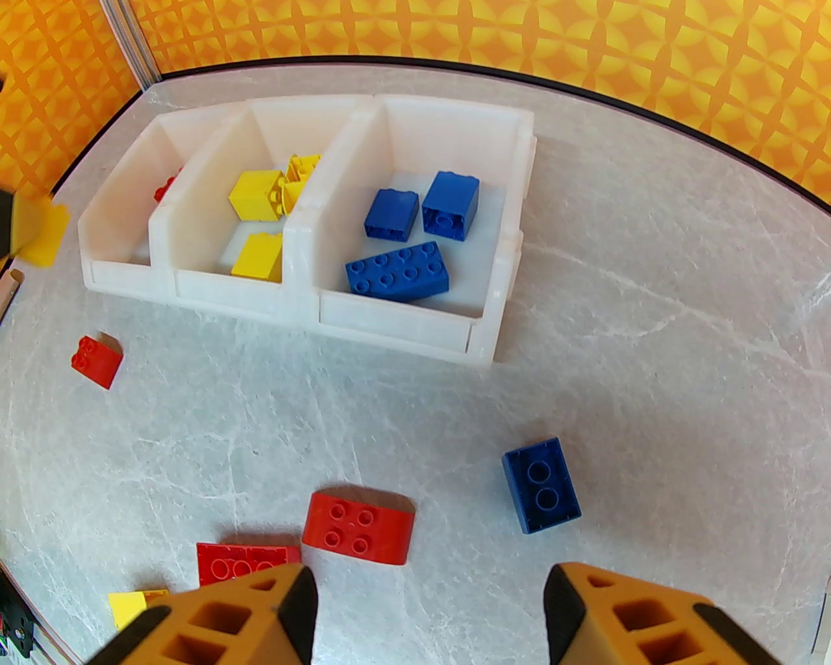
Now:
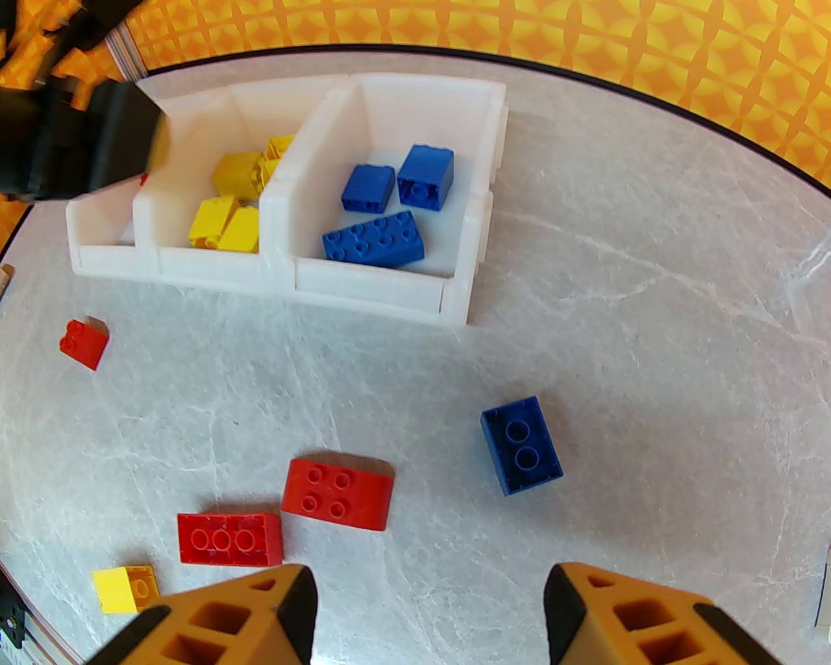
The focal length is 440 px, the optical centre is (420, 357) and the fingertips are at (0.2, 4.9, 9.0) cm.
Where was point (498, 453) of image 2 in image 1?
[519, 493]
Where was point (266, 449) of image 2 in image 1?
[286, 480]
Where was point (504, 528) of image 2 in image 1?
[521, 563]
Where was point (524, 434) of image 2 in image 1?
[545, 475]
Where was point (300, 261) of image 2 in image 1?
[325, 294]
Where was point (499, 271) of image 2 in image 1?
[522, 306]
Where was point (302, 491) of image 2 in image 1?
[324, 527]
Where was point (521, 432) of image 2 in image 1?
[542, 473]
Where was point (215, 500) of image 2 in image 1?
[234, 528]
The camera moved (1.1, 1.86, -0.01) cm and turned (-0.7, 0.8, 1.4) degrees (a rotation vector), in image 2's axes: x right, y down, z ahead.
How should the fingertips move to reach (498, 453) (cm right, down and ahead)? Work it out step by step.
Same point in image 1: (519, 493)
Lens distortion: too large to triangulate
Depth by eye: about 22.5 cm
Right of the camera: about 4.2 cm
Down from the camera: about 5.1 cm
Offset = (right, down, depth) - fingertips = (4.2, 5.1, 22.5) - (0.2, 4.9, 9.0) = (4.0, 0.2, 13.5) cm
Would the fingertips close on that exact spot? no
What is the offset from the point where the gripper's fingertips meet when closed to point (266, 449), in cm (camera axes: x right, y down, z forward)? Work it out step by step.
Same point in image 1: (286, 480)
Lens distortion: too large to triangulate
Depth by eye: about 25.7 cm
Right of the camera: about -9.6 cm
Down from the camera: about 5.7 cm
Offset = (right, down, depth) - fingertips = (-9.6, 5.7, 25.7) - (0.2, 4.9, 9.0) = (-9.8, 0.8, 16.7) cm
Would the fingertips close on that exact spot? no
